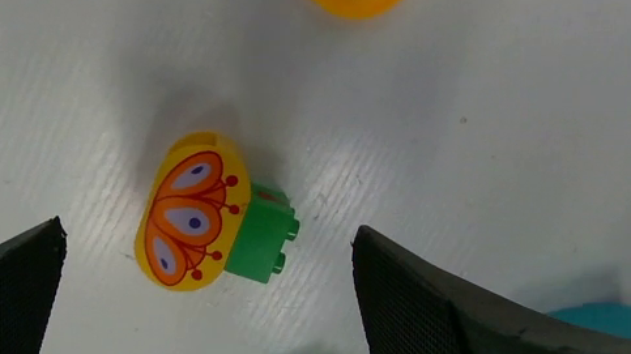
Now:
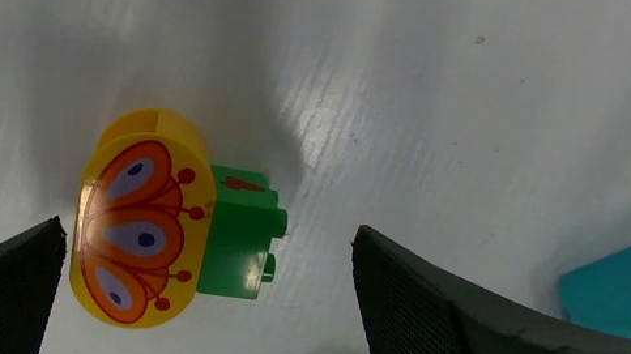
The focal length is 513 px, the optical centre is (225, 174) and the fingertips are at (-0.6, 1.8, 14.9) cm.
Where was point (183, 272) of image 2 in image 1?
[216, 252]
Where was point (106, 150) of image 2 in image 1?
[178, 154]
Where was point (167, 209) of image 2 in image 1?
[214, 203]
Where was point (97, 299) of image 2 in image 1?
[150, 262]
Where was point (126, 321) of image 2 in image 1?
[167, 283]
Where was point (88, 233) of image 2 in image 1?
[154, 210]
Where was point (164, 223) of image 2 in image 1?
[210, 212]
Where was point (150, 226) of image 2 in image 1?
[200, 213]
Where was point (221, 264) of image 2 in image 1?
[245, 251]
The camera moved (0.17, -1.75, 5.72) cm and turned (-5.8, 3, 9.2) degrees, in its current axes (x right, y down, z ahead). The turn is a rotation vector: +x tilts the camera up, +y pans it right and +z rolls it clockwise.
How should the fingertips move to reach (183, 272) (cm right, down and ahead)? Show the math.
Same point in image 1: (216, 252)
Lens distortion: small
Corrected for the turn = (216, 252) rotated by (5.8, -3, -9.2) degrees = (198, 202)
Disparity in y = 202 - 272 = -70 px
Pixels from centre = 202 - 174 = 28 px
Depth = (focal length · move down - pixels from centre · move ahead) / disparity = (513 · (-1.75) - 28 · 5.72) / (-70) = (-897.75 - 160.16) / (-70) = -1057.91 / (-70) = 15.1 cm
Right of the camera = (x - centre x) · depth / focal length = (183 - 225) · 15.1 / 513 = -1.2 cm
Down from the camera = (y - centre y) · depth / focal length = (272 - 174) · 15.1 / 513 = 2.9 cm
From the fingertips = (right, down, depth) - fingertips = (-1.2, 2.9, 15.1) - (-0.6, 1.8, 14.9) = (-0.6, 1.1, 0.2) cm
Is that point where the fingertips would close? yes
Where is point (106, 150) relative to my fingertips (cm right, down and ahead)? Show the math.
Same point in image 1: (178, 154)
Lens distortion: small
Corrected for the turn = (178, 154) rotated by (5.8, -3, -9.2) degrees = (143, 112)
Disparity in y = 112 - 150 = -38 px
Pixels from centre = 112 - 174 = -62 px
Depth = (focal length · move down - pixels from centre · move ahead) / disparity = (513 · (-1.75) - (-62) · 5.72) / (-38) = (-897.75 - (-354.64)) / (-38) = -543.11 / (-38) = 14.3 cm
Right of the camera = (x - centre x) · depth / focal length = (106 - 225) · 14.3 / 513 = -3.3 cm
Down from the camera = (y - centre y) · depth / focal length = (150 - 174) · 14.3 / 513 = -0.7 cm
From the fingertips = (right, down, depth) - fingertips = (-3.3, -0.7, 14.3) - (-0.6, 1.8, 14.9) = (-2.7, -2.5, -0.6) cm
Is that point where the fingertips would close? no
